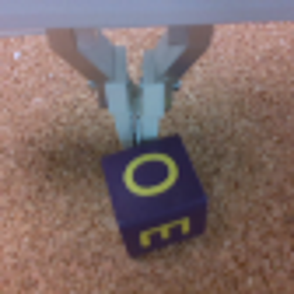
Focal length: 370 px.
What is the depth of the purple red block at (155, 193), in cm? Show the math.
Physical size ≈ 3.3 cm
Endpoints: (113, 209), (194, 179)
Size in pixels = √((194 - 113)² + (209 - 179)²) = 86 px
Distance from the camera = focal length × physical size / size in pixels = 370 × 3.3 / 86 = 14.2 cm
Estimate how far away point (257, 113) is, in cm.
20.0
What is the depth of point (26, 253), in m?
0.164
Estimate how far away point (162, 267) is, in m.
0.154
